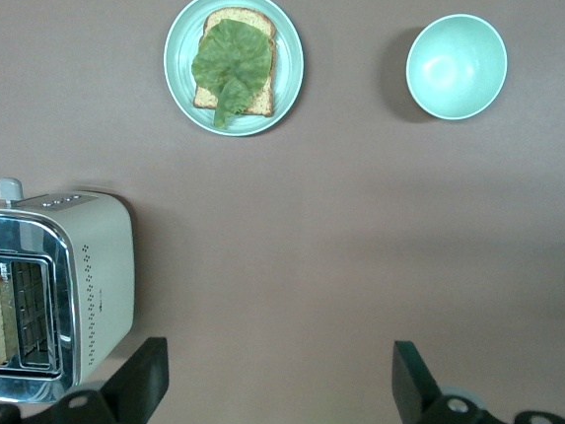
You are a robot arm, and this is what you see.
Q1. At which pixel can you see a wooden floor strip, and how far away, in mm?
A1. There isn't a wooden floor strip in this view.

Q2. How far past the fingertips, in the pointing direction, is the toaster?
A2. Around 285 mm to go.

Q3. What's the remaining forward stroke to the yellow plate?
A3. There isn't a yellow plate in this view.

